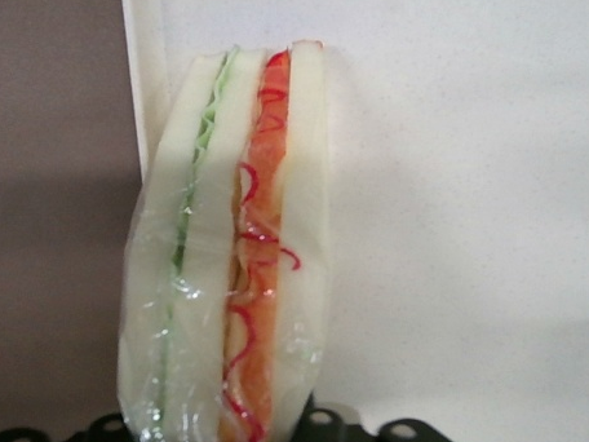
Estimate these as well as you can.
What distance is the tray at pixel 504,160 from the camera at in millimetres?
=> approx. 188 millimetres
The spot at 154,84 vs the sandwich at pixel 229,265: is the first one farther from the camera? Answer yes or no.
=> yes
How far does the spot at 364,352 lie from the point of view of this shot in millimetres?
=> approx. 207 millimetres
How far into the scene is the spot at 116,70, counting from the camera in millimetres?
=> approx. 191 millimetres
Is distance camera to the spot at 209,363 smaller than 50 millimetres? Answer yes or no.
=> no
